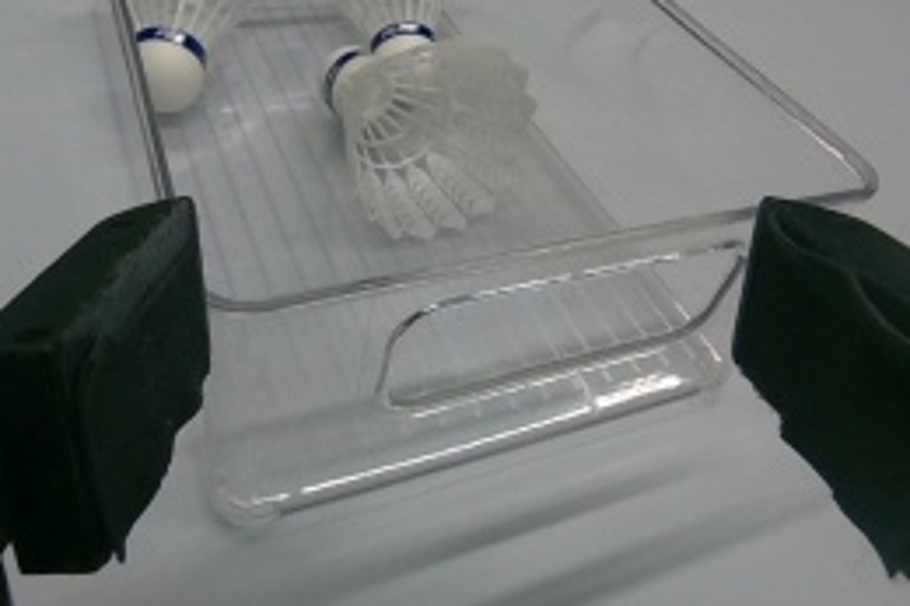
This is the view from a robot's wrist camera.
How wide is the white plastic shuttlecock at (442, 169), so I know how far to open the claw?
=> It measures about 6.1 cm.
